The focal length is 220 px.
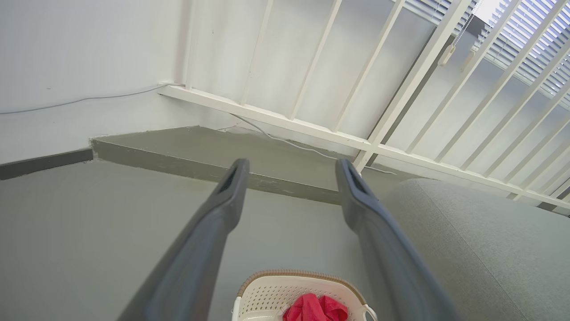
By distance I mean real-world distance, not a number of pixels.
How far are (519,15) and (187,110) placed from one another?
130.1 centimetres

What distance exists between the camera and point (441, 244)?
493mm

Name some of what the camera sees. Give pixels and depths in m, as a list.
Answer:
- white railing (276,120): 0.830 m

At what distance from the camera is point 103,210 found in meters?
0.568

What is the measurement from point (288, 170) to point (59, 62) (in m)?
0.743

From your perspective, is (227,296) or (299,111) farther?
(299,111)

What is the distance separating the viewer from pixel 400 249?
6.4 cm

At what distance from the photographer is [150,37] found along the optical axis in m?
0.608

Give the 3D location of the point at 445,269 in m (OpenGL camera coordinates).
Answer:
(0.359, -0.259, -0.463)

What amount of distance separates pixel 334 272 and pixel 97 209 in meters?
0.693

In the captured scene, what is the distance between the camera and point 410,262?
60 mm

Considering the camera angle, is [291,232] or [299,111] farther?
[299,111]

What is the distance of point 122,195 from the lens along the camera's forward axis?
62.6 cm

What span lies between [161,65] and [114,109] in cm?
19.7

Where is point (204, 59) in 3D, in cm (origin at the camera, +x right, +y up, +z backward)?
(-28.4, 33.4, -77.5)

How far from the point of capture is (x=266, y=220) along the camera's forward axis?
2.414ft

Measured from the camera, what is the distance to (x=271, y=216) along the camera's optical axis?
2.478 ft
